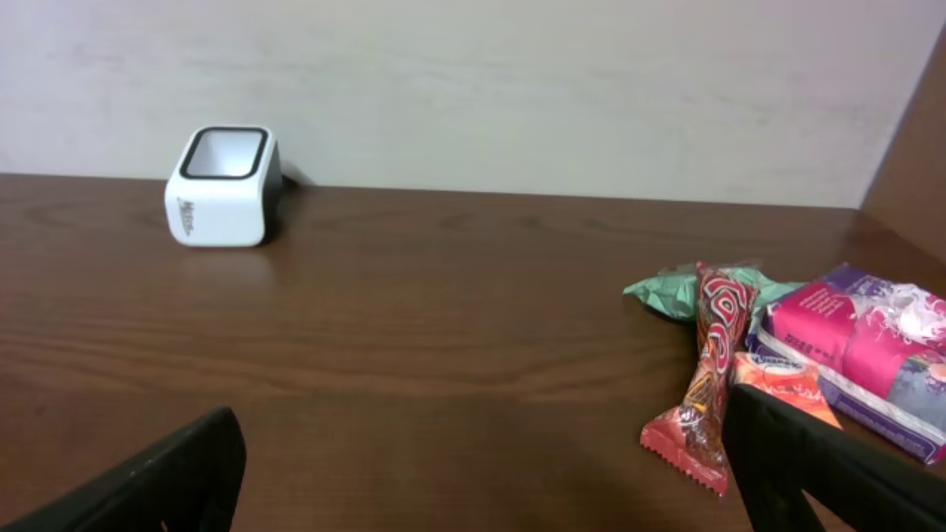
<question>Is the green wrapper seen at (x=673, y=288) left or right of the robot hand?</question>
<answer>right</answer>
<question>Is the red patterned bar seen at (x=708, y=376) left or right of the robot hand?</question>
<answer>right</answer>
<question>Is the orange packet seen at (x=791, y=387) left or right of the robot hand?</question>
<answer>right</answer>
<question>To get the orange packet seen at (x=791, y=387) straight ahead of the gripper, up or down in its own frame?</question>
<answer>down</answer>
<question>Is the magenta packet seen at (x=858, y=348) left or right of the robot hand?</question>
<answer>right</answer>
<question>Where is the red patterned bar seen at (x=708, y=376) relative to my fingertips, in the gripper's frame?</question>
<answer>6.1 in to the right, then 4.8 in down, then 7.1 in forward</answer>
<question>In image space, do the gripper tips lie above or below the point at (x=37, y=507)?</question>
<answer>above</answer>
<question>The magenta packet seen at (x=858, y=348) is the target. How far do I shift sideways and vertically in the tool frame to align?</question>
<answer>10.1 in to the right, then 4.3 in down</answer>
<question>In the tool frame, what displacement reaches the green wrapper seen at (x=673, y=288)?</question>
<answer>6.5 in to the right, then 4.3 in down, then 10.9 in forward</answer>
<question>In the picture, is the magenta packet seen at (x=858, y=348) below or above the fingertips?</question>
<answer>above</answer>
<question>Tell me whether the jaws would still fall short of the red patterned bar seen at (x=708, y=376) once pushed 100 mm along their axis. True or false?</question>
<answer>true</answer>
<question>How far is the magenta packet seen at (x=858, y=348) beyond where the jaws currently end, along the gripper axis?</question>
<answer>approximately 7.6 in</answer>
